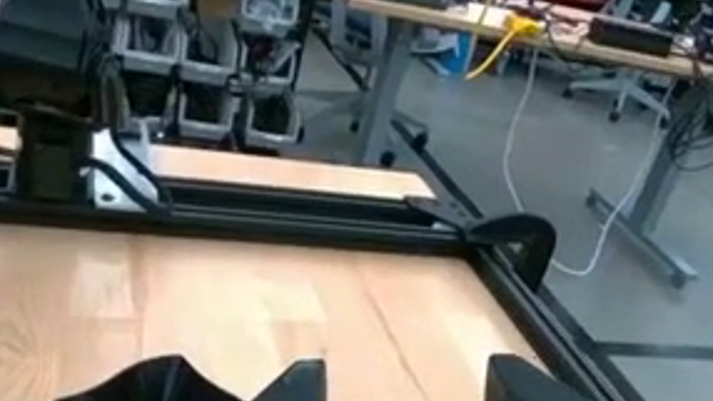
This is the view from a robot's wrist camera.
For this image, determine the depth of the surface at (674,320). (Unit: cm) Maybe 257.4 cm.
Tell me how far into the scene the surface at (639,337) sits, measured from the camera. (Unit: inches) Depth: 95.2 in.
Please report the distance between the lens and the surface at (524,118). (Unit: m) Its depth is about 4.216 m.
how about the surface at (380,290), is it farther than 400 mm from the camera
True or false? true
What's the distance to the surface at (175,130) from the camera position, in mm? The surface at (175,130) sits about 2255 mm away.
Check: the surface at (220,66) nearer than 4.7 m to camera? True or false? true
